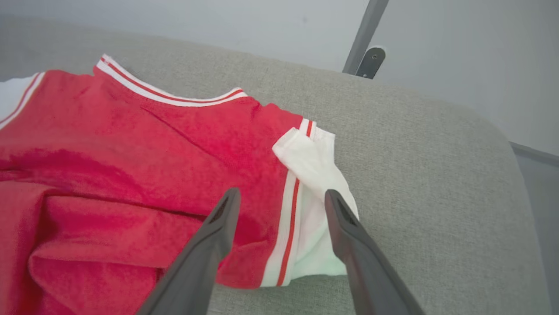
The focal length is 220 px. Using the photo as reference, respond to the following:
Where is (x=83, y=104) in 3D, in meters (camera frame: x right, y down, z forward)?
(-0.202, -0.054, 0.217)

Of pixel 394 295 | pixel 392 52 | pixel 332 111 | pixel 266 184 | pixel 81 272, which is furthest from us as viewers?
pixel 392 52

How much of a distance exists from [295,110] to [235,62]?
0.358 feet

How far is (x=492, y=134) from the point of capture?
0.28 meters

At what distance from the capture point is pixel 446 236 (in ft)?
0.66

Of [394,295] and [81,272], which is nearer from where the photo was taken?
[394,295]

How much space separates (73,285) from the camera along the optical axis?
0.12m

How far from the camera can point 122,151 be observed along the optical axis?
0.17m

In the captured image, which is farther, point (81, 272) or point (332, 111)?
point (332, 111)

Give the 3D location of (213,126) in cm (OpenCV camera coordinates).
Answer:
(-6.4, -2.9, 21.4)

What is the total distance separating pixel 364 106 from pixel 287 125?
0.11m

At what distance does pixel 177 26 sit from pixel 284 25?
0.719 ft

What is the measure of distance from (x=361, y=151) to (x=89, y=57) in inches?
13.88

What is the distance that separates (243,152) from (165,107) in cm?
10.0

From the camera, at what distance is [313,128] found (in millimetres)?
226

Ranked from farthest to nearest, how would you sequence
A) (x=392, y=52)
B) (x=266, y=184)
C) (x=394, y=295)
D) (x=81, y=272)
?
(x=392, y=52)
(x=266, y=184)
(x=81, y=272)
(x=394, y=295)

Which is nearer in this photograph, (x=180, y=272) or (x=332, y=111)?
(x=180, y=272)

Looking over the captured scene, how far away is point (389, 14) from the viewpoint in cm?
37.5

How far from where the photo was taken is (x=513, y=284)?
0.19 m

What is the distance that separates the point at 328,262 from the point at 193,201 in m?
0.11

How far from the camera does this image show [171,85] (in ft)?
0.82

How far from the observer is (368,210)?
0.662 feet

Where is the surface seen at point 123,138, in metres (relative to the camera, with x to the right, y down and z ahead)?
(-0.142, -0.016, 0.196)
